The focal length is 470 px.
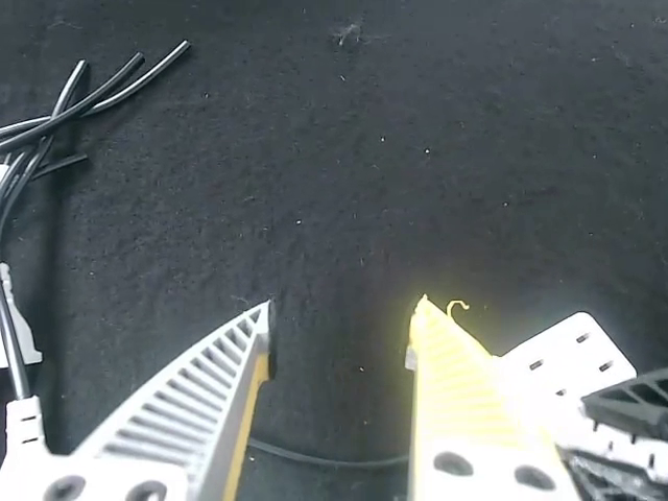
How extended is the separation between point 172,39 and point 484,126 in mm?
174

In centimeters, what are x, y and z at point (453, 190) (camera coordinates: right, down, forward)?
(6.2, -2.5, 22.5)

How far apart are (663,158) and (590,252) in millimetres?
76

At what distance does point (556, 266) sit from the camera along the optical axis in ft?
0.688

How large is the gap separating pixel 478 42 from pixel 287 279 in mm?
181

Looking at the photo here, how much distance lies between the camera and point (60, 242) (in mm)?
202

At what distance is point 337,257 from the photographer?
20.6 centimetres

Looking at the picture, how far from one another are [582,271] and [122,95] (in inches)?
9.13

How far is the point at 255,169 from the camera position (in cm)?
22.4

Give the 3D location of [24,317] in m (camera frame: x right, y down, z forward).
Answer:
(-0.116, 0.029, 0.186)

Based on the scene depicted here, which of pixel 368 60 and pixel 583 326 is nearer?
pixel 583 326

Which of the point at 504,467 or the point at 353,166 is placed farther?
the point at 353,166

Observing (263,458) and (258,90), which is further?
(258,90)

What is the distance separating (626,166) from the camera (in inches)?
9.32

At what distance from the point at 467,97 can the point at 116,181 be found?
181mm

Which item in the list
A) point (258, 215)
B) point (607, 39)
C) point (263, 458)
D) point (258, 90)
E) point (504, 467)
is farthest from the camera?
point (607, 39)

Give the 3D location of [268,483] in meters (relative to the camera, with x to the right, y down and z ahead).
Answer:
(-0.018, 0.084, 0.166)

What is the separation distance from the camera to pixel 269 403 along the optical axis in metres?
0.178

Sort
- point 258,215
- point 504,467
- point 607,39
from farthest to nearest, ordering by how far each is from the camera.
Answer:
point 607,39 → point 258,215 → point 504,467

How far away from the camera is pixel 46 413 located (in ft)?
0.561

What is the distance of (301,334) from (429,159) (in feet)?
0.353

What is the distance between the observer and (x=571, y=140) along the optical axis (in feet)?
0.796

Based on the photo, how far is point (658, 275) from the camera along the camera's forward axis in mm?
210
